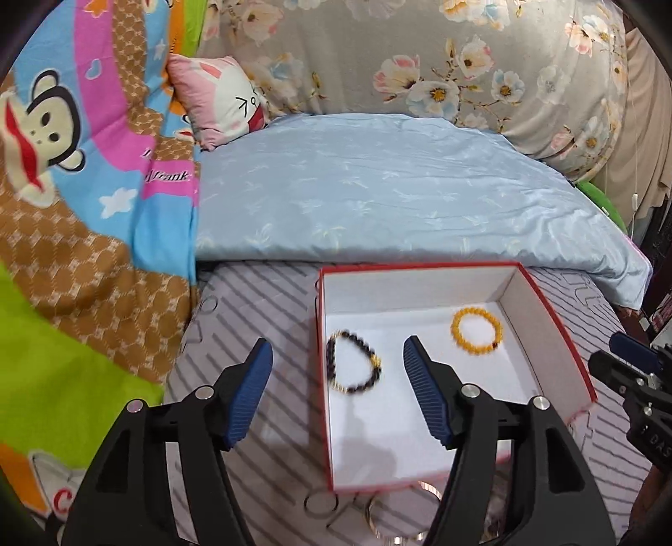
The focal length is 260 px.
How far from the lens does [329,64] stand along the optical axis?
0.717 metres

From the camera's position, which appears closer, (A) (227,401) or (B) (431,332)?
(A) (227,401)

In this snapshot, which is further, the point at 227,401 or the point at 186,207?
the point at 186,207

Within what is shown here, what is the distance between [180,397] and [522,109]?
136.0 cm

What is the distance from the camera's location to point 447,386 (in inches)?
3.04

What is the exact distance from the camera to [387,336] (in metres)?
0.253

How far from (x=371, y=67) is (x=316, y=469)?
1.079 meters

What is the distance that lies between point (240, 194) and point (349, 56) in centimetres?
74.3

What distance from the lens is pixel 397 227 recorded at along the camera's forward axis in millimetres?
337

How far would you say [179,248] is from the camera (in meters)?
0.293

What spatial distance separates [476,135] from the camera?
0.833 meters

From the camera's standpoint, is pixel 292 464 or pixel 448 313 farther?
pixel 448 313

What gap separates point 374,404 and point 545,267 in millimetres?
370

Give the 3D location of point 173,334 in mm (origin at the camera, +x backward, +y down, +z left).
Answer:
(-268, 76, 201)

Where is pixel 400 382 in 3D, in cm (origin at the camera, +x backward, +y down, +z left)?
(-21.4, 9.9, -5.8)

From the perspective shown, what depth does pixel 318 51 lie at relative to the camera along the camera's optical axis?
2.205 ft

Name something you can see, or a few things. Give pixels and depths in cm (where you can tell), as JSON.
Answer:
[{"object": "red-edged box", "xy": [550, 318], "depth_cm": 18.9}, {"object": "striped mat", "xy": [251, 303], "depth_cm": 28.1}, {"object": "yellow bead bracelet", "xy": [476, 330]}, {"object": "dark bead bracelet", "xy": [353, 363]}]

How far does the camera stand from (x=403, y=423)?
185 mm
